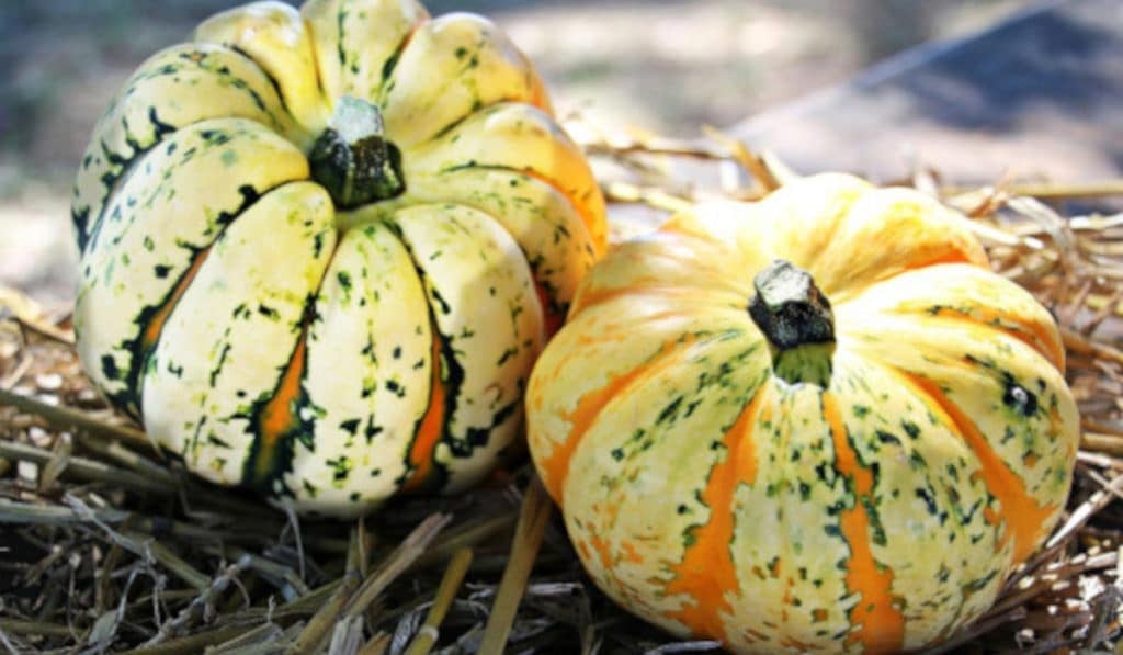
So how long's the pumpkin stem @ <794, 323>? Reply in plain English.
End to end, the pumpkin stem @ <794, 323> spans about 2.5 centimetres.
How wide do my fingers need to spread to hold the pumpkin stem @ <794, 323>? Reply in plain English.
From the image, the width of the pumpkin stem @ <794, 323> is estimated at 1.3 centimetres.
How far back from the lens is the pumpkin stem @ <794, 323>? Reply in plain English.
From the viewpoint of this photo, the pumpkin stem @ <794, 323> is 37.5 centimetres away.
